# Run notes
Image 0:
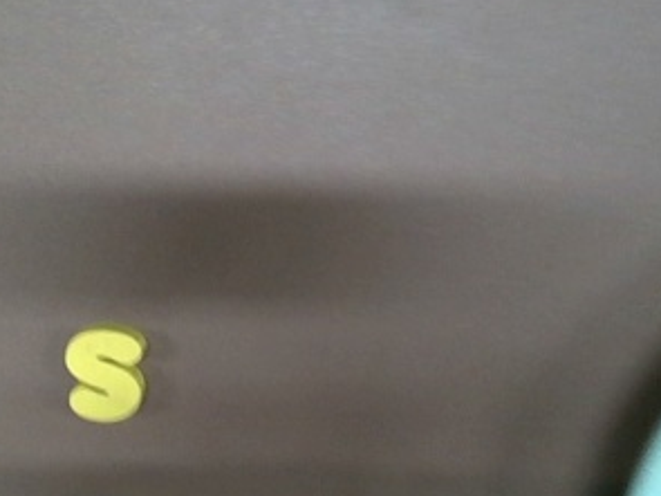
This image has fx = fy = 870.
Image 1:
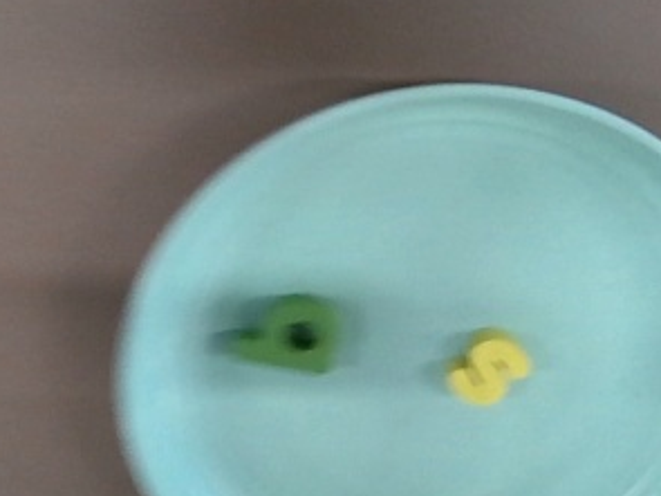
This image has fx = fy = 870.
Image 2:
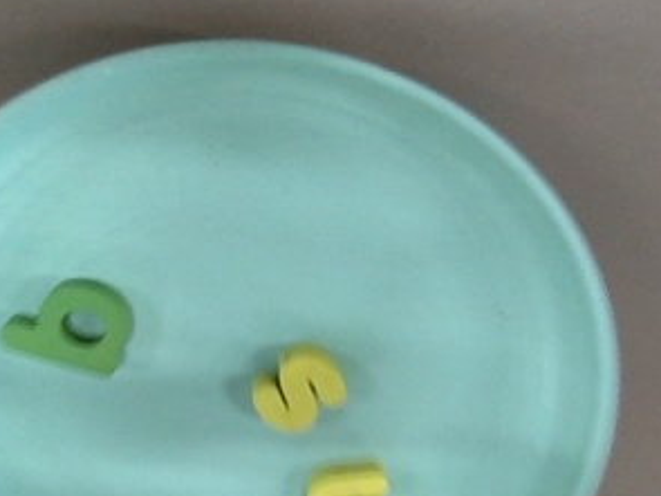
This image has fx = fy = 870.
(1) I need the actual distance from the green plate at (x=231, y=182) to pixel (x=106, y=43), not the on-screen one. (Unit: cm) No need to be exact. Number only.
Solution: 5
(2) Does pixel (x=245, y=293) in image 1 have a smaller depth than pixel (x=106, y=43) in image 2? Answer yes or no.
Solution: no
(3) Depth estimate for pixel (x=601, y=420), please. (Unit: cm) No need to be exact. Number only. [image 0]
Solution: 24
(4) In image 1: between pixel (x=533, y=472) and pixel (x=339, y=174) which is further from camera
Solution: pixel (x=533, y=472)
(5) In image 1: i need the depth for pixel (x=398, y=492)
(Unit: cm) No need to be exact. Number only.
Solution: 30
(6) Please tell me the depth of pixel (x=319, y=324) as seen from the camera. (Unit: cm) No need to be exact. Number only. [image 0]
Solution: 23
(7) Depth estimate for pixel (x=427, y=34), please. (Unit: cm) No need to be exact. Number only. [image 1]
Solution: 25
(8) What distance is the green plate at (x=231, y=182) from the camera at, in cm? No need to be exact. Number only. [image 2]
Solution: 23
